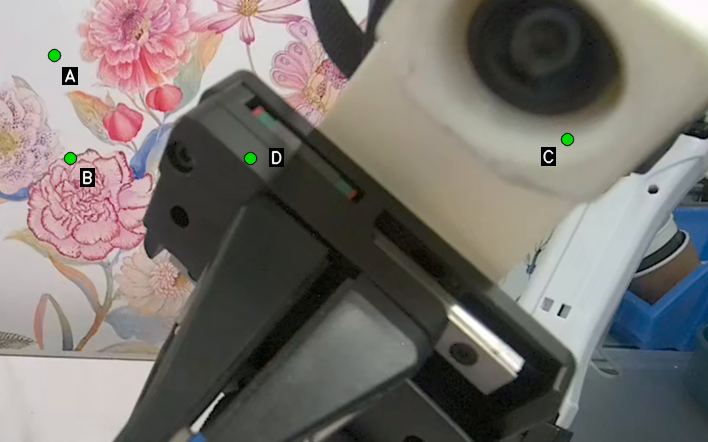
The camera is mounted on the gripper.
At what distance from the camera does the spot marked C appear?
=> about 90 mm
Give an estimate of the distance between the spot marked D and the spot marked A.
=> about 571 mm
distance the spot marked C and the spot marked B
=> about 645 mm
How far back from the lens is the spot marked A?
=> about 593 mm
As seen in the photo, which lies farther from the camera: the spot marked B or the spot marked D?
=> the spot marked B
